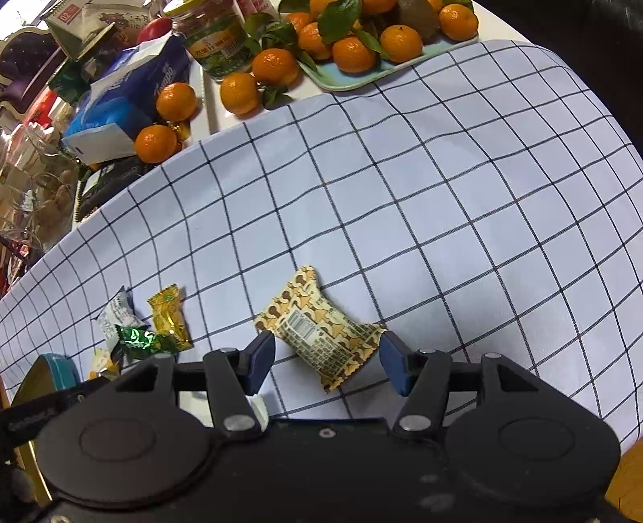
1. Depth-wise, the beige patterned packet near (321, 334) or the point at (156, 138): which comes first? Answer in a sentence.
Comparing how far the beige patterned packet near (321, 334) and the point at (156, 138) are from the camera, the nearer is the beige patterned packet near (321, 334).
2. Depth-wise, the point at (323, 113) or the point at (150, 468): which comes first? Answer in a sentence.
Comparing how far the point at (323, 113) and the point at (150, 468) are from the camera, the nearer is the point at (150, 468).
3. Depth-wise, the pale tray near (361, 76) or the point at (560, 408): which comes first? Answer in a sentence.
Comparing how far the pale tray near (361, 76) and the point at (560, 408) are from the camera, the nearer is the point at (560, 408).
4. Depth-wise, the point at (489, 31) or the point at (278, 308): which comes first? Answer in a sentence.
Comparing how far the point at (489, 31) and the point at (278, 308) are from the camera, the nearer is the point at (278, 308).
